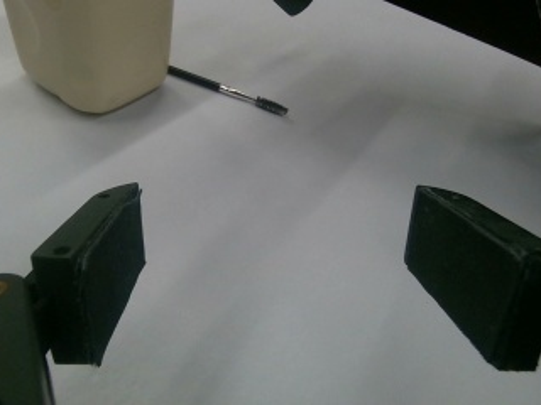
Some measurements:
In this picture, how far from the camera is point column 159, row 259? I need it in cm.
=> 18.6 cm.
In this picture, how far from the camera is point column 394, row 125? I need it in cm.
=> 32.5 cm.
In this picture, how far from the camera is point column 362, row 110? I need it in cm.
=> 32.8 cm.
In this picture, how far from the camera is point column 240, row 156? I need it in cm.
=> 25.1 cm.
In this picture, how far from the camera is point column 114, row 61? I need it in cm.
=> 21.1 cm.
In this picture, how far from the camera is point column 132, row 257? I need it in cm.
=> 9.2 cm.
